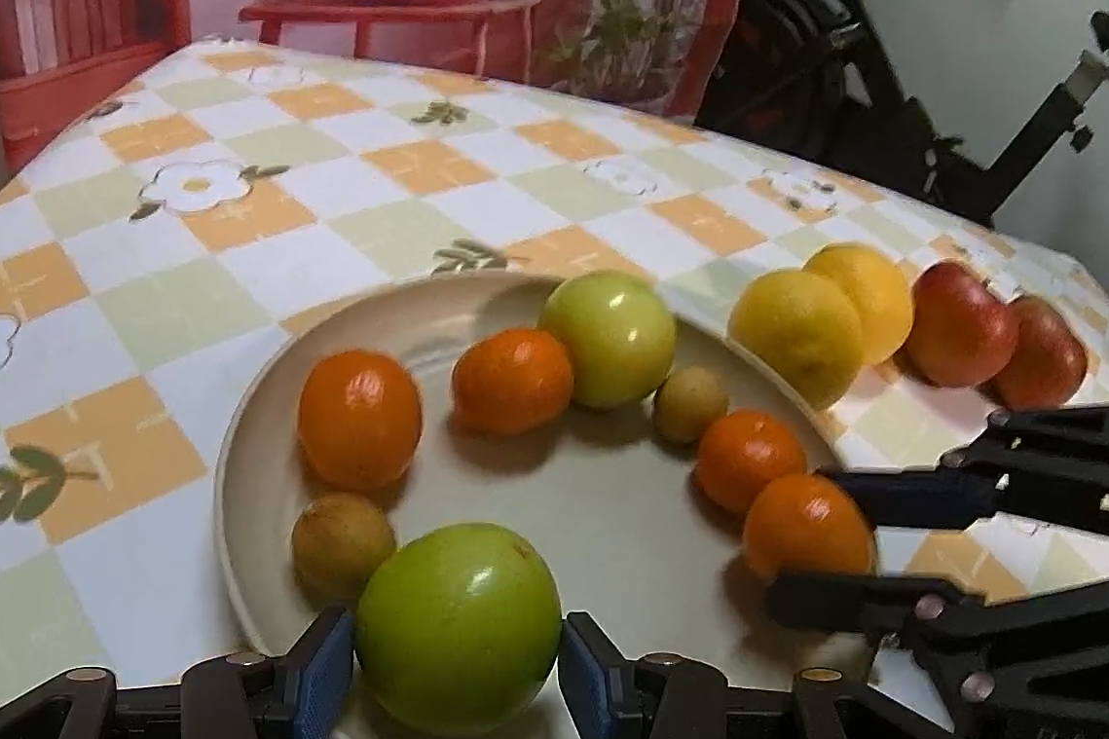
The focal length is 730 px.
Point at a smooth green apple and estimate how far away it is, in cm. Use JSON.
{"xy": [457, 626], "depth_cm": 13.7}
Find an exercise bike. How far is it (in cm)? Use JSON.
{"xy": [1032, 142], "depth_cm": 84.0}
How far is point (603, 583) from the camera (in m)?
0.204
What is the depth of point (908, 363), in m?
0.317
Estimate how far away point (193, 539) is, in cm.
19.8
